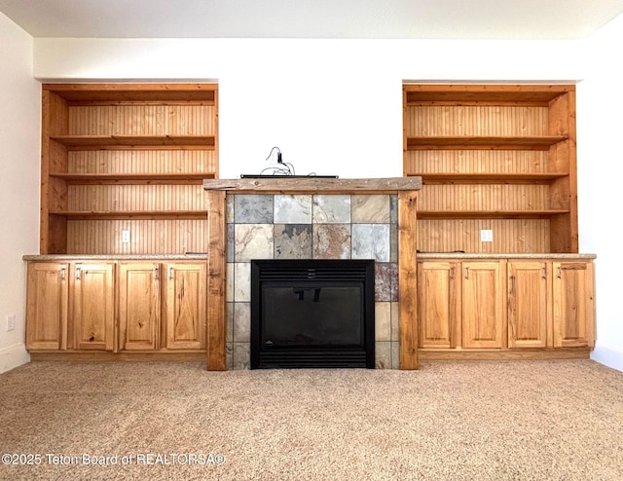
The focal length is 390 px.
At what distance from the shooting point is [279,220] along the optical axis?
3.03m

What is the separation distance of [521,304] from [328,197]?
1851 mm

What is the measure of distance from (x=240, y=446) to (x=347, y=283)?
154 cm

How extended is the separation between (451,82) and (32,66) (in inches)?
148

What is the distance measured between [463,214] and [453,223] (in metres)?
0.15

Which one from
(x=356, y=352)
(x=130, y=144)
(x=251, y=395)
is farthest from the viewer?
(x=130, y=144)

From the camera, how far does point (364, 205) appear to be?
9.96 feet

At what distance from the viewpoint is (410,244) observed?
9.78 ft

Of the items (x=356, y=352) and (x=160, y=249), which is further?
(x=160, y=249)

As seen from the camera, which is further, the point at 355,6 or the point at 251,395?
the point at 355,6

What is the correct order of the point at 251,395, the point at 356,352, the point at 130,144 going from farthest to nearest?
the point at 130,144 > the point at 356,352 > the point at 251,395

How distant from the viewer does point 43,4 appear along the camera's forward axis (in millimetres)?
2963

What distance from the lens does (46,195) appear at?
3.52 metres

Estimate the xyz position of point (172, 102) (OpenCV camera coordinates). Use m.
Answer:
(-1.40, -1.39, 3.88)

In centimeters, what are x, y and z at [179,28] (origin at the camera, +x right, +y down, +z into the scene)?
(-113, -181, 330)

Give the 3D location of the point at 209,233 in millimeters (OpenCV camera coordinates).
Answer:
(-782, -56, 2965)

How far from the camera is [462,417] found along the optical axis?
6.74ft

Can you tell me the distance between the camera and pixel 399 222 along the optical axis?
3002 millimetres

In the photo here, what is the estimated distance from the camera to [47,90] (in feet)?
11.6

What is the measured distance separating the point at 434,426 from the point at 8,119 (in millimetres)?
3827

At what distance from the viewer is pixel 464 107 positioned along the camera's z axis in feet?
12.8

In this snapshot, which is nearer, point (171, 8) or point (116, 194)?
point (171, 8)

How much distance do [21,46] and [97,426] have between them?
10.7ft
